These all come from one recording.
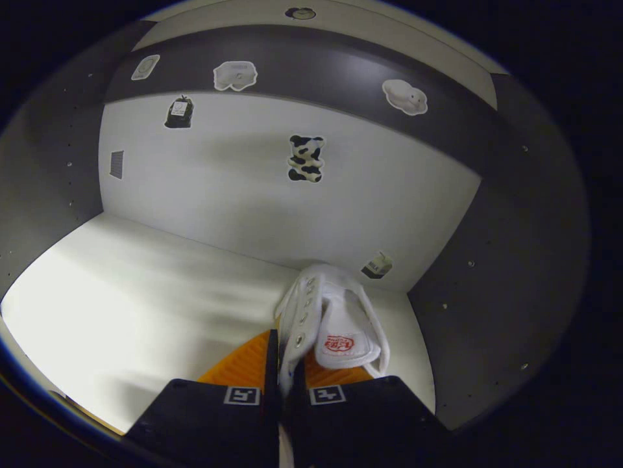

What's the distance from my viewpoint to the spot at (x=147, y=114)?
Approximately 145 millimetres
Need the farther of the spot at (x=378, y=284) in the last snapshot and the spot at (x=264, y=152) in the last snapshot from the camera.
The spot at (x=378, y=284) in the last snapshot
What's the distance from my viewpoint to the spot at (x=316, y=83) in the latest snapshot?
Approximately 148 millimetres
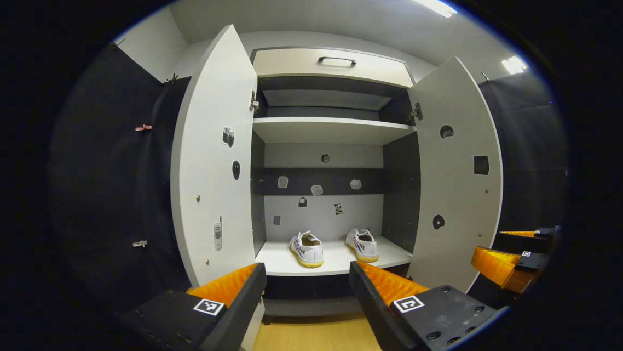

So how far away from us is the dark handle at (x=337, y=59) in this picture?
Approximately 422 millimetres
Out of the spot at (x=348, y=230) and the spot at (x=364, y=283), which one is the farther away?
The spot at (x=348, y=230)
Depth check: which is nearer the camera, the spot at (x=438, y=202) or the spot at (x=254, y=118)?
The spot at (x=438, y=202)
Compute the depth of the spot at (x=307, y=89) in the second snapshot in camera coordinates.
Approximately 516 millimetres
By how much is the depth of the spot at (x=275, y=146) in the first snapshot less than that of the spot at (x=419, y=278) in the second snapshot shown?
162 millimetres
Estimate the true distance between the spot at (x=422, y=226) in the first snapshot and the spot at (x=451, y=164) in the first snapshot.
Approximately 90 millimetres
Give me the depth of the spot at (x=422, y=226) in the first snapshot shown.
Approximately 225 millimetres
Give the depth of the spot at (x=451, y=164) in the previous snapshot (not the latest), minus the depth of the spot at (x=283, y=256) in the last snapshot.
-318 millimetres
